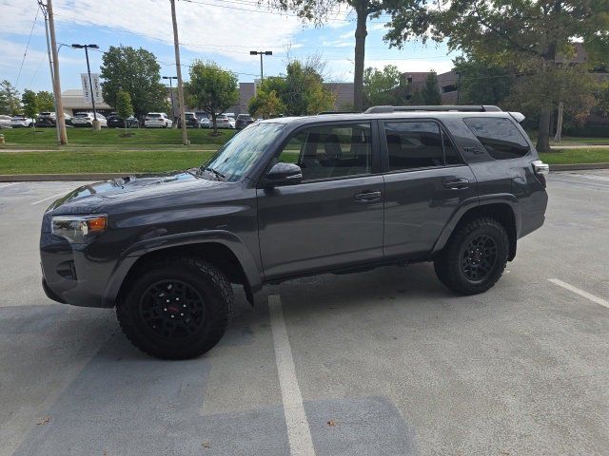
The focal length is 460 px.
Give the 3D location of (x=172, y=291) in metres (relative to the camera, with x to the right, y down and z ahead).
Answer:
(-0.96, 0.46, 3.33)

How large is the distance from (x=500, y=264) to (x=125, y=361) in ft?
11.7

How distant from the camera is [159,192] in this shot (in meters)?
3.39

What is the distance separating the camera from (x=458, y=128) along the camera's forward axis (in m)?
4.40

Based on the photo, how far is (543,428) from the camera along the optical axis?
257 centimetres

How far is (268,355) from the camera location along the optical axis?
345 centimetres

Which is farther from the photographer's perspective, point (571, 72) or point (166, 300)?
point (571, 72)

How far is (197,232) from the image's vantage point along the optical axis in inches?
130

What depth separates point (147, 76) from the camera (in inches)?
2296

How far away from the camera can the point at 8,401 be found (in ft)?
9.56

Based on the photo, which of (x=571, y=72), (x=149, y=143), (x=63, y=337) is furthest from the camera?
(x=149, y=143)

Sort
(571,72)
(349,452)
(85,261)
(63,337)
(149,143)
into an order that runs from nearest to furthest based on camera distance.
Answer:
(349,452) < (85,261) < (63,337) < (571,72) < (149,143)

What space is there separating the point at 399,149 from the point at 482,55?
70.0 feet

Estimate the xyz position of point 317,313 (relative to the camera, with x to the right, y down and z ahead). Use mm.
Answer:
(119, 788, 4234)

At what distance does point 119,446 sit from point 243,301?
218cm

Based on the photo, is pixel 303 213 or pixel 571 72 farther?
pixel 571 72

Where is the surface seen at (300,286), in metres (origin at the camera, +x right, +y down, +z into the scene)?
(-0.05, 0.63, 4.94)

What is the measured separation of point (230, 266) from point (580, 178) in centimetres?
1425

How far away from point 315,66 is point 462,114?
2889cm

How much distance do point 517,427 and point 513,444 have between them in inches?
6.5

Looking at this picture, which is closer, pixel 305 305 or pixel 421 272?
pixel 305 305

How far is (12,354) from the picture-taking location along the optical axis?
3506 millimetres

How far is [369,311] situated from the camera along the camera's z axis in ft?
14.0
